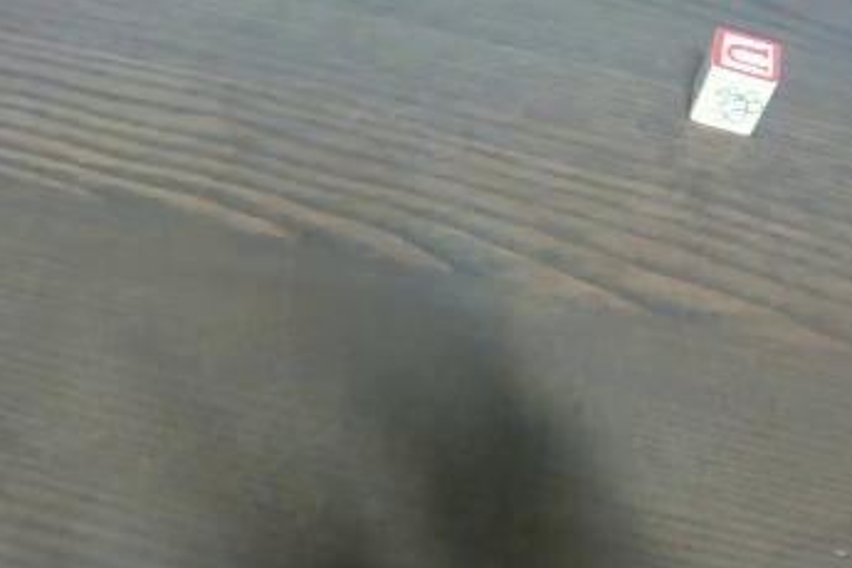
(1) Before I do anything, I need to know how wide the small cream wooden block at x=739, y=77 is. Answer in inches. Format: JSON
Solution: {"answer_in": 1.3}
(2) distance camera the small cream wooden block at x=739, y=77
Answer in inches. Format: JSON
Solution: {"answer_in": 13.6}
